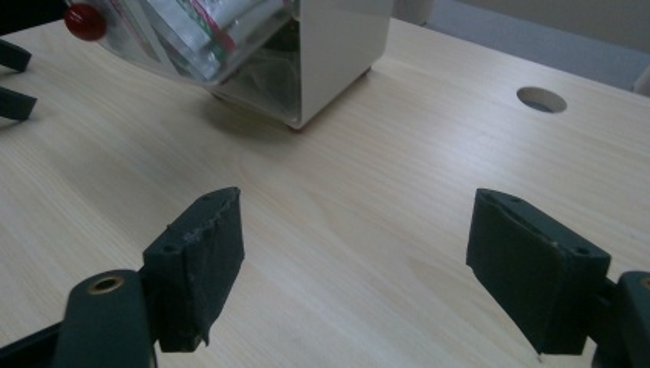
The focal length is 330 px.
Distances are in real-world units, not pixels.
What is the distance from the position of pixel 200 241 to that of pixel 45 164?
26.9 centimetres

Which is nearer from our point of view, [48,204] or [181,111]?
[48,204]

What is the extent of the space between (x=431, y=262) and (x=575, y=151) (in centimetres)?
19.0

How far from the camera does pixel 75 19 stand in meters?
0.16

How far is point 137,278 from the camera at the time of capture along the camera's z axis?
63 millimetres

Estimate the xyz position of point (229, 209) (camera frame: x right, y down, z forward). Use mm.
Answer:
(-25, 7, 87)

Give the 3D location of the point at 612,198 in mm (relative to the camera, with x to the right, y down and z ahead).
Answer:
(223, 11, 256)

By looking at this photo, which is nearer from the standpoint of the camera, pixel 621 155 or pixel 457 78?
pixel 621 155

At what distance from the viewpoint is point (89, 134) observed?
284mm

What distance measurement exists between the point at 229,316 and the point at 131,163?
0.507ft

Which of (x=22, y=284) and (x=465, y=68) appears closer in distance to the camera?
(x=22, y=284)

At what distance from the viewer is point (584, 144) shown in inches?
11.74

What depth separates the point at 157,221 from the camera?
0.743 ft

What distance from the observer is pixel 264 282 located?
7.88 inches

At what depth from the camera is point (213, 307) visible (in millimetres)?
77

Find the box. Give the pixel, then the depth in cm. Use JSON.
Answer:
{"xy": [338, 46], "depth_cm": 26.4}

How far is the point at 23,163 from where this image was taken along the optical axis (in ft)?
0.85
